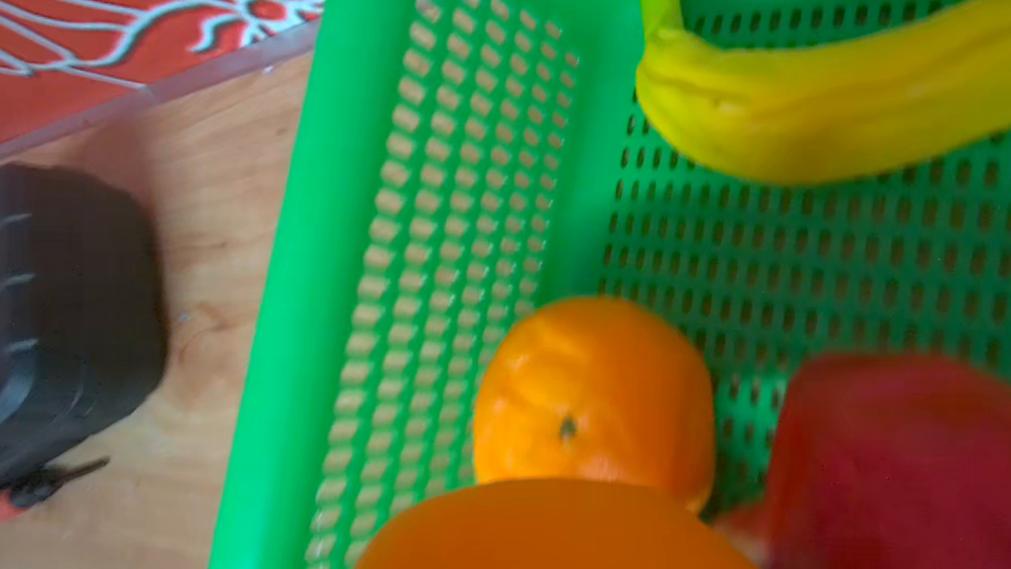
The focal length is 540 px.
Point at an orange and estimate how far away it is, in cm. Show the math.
Location: (594, 404)
Edges: (483, 381), (713, 413)
Size in pixels = √((713 − 483)² + (413 − 381)²) = 232 px
Physical size ≈ 6.6 cm
Distance = focal length × physical size / size in pixels = 540 × 6.6 / 232 = 15.4 cm
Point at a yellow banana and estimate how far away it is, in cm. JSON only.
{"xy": [830, 113], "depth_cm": 14.4}
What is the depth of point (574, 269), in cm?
20.4
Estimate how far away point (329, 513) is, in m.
0.145
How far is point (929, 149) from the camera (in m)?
0.146
